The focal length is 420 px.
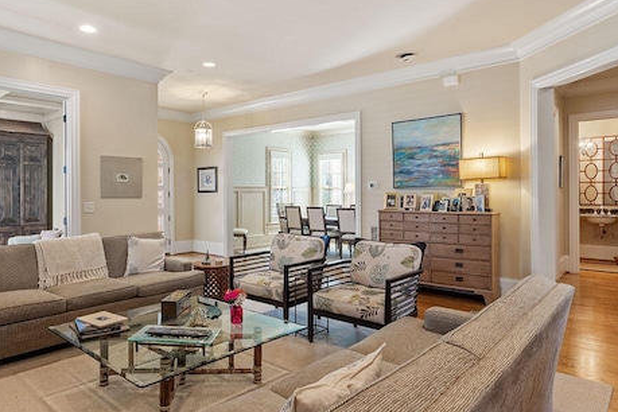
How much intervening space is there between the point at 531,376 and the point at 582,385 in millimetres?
1857

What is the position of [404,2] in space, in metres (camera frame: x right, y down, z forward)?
(0.78, -1.71, 3.64)

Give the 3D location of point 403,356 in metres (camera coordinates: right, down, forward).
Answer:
(0.48, 0.78, 2.24)

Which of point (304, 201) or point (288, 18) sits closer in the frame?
point (288, 18)

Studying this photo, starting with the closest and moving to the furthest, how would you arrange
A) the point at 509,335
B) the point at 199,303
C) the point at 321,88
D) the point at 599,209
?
the point at 509,335
the point at 199,303
the point at 321,88
the point at 599,209

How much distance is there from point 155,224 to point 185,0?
2.98 metres

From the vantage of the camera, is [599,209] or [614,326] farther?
[599,209]

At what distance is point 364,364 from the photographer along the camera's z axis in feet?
4.24

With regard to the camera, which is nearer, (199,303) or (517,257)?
(199,303)

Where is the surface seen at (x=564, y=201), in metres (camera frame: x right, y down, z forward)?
(3.81, -0.07, 6.80)

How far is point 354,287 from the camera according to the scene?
366cm

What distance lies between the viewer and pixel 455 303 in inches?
196

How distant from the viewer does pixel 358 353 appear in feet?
7.25

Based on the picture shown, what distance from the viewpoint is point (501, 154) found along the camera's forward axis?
513 centimetres

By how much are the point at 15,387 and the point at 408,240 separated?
4.27 metres

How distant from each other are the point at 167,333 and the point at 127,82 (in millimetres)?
3820

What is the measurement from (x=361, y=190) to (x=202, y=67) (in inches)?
109

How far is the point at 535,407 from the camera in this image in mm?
1750

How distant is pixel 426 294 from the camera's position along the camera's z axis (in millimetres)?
5372

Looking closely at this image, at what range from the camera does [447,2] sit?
12.1ft

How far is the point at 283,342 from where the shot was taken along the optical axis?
3515 millimetres

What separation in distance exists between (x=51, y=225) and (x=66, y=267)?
4.17 metres

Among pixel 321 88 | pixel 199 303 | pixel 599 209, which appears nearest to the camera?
pixel 199 303
